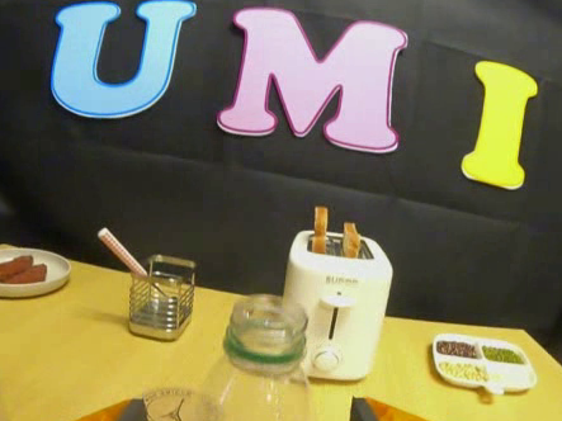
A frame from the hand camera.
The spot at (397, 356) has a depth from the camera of 54 centimeters.
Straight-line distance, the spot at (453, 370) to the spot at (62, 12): 112 centimeters.
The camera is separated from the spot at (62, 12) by 79 centimeters.
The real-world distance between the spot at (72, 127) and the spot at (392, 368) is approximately 81 centimeters.
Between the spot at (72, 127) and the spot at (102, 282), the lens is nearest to the spot at (102, 282).
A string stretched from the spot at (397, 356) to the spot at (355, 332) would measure 14 centimeters.
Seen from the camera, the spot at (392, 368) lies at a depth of 50 centimeters.
